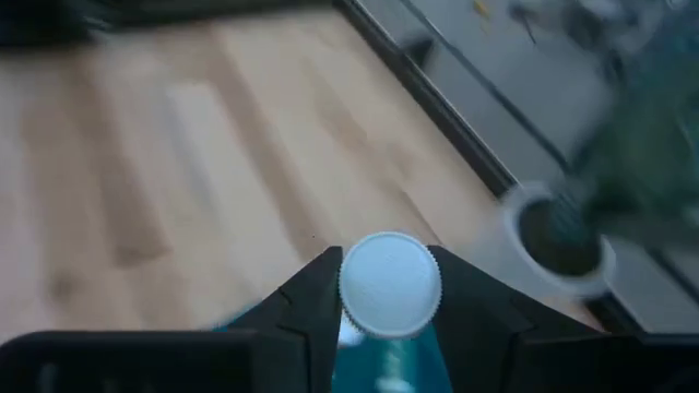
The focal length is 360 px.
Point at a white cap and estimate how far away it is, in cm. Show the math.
Pixel: (389, 269)
Edges: (389, 233), (389, 338)
Apparent size = 338 − 233 = 105 px
Actual size ≈ 2.6 cm
Depth = focal length × actual size ÷ apparent size = 360 × 2.6 ÷ 105 = 8.9 cm
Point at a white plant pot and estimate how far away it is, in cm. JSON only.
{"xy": [496, 252], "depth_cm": 29.0}
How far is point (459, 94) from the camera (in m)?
0.465
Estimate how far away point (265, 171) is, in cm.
34.9
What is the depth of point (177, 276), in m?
0.278
